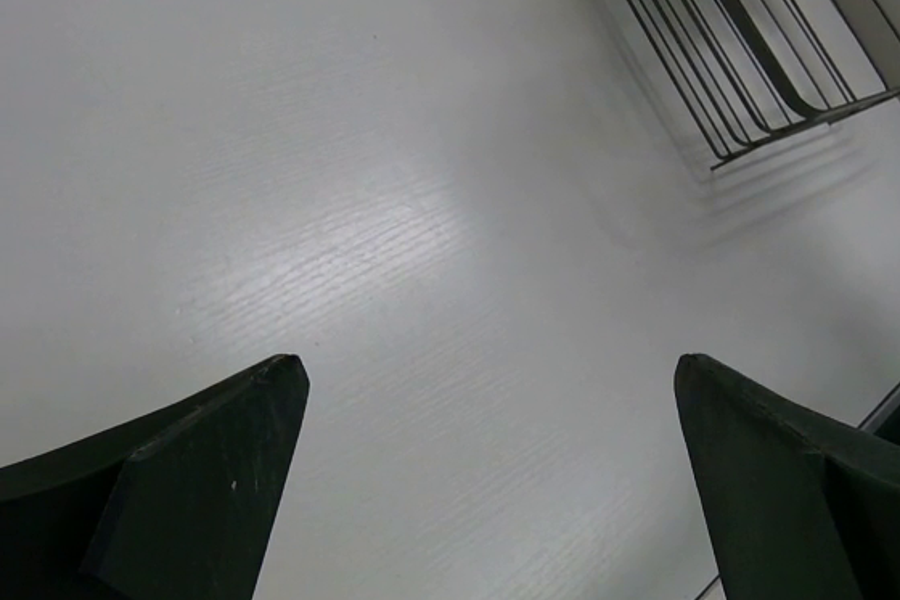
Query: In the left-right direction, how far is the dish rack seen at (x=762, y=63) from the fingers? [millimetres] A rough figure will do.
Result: right 173 mm
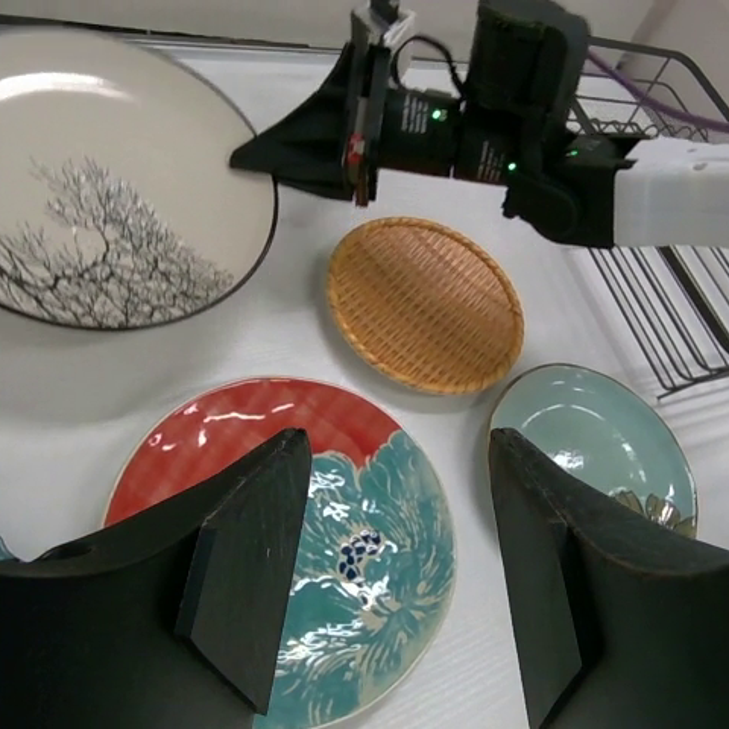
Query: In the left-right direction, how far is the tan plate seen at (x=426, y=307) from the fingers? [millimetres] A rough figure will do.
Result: right 13 mm
